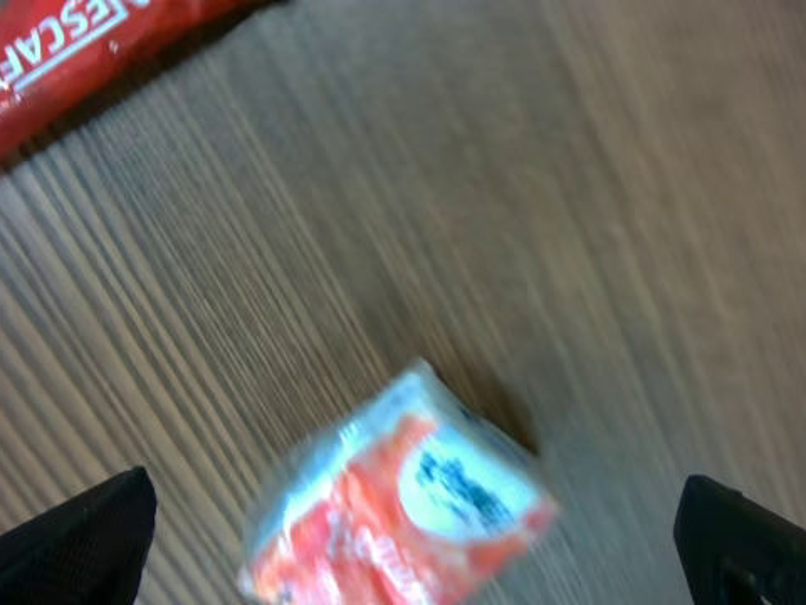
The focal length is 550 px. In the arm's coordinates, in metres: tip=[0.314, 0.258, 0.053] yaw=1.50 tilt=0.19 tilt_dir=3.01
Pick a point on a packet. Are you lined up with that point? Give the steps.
Packet: at (413, 505)
Going straight down, the gripper lands at: (413, 405)
Gap right in the picture ≈ 0.000 m
Gap up in the picture ≈ -0.025 m
Picture right, in the arm's axes = (cos(yaw), sin(yaw)) = (cos(1.50), sin(1.50)) = (0.071, 0.997)
Picture up, in the arm's axes = (-sin(yaw), cos(yaw)) = (-0.997, 0.071)
Move = gap right × picture right + gap up × picture up = 0.000 × (0.071, 0.997) + (-0.025) × (-0.997, 0.071) = (0.025, -0.002) m
Goal = tip + move = (0.314, 0.258) + (0.025, -0.002) = (0.339, 0.256) m
Length of the move = √(0.025² + (-0.002)²) = 0.025 m
Lined up (within 0.02 m)? 0.025 ≥ 0.02, so no
